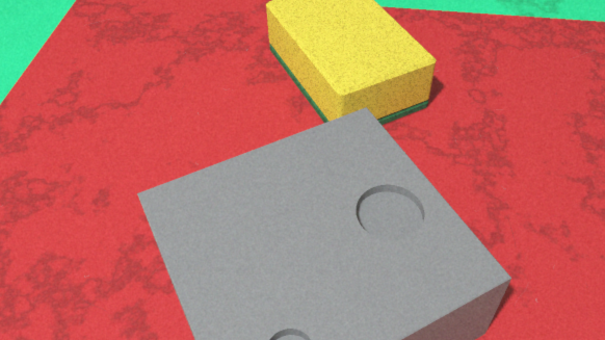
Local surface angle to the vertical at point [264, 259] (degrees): 90
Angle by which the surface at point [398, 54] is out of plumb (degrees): 90
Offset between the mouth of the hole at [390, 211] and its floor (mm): 5
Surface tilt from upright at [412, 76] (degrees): 1
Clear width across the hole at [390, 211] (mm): 29
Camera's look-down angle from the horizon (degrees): 50
